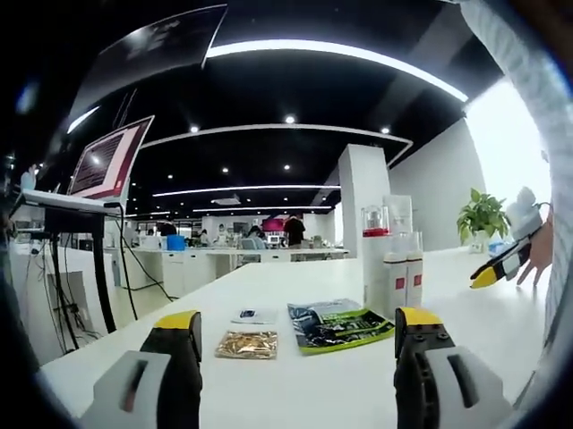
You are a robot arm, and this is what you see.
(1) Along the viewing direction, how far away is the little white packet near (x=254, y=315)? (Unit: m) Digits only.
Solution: 0.26
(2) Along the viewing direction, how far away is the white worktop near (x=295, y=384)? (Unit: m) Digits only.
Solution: 0.11
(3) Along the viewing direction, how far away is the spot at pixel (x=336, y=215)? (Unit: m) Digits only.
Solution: 4.65
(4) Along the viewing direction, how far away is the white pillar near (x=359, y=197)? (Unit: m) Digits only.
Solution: 2.74
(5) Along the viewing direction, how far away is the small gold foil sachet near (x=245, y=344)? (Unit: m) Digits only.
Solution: 0.17
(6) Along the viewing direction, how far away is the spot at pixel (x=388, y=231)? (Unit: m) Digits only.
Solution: 0.26
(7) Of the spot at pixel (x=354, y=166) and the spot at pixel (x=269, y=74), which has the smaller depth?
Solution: spot at pixel (x=269, y=74)
